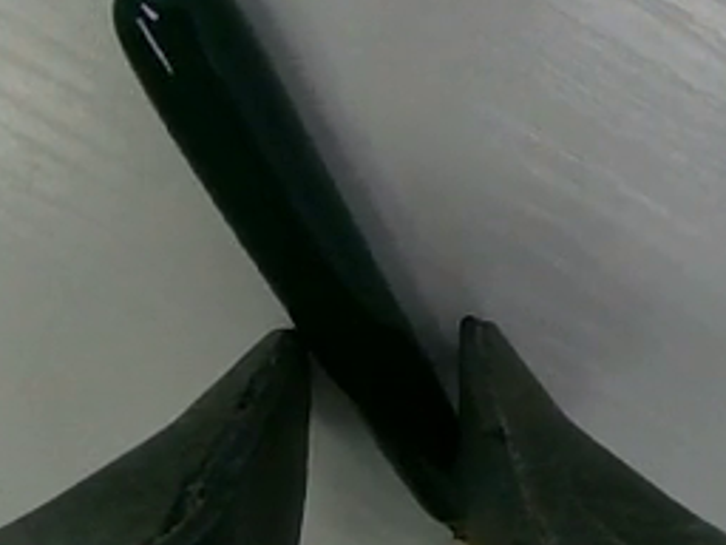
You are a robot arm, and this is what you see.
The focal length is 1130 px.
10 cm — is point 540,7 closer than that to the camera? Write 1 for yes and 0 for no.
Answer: 0
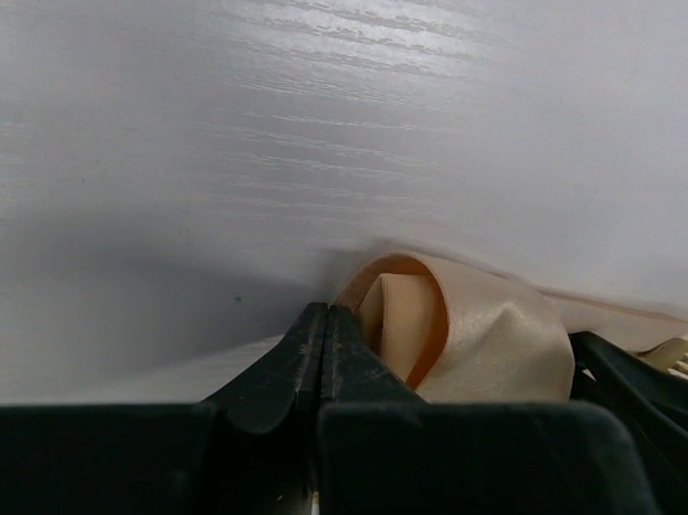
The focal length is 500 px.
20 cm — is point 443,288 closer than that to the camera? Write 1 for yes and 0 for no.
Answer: 1
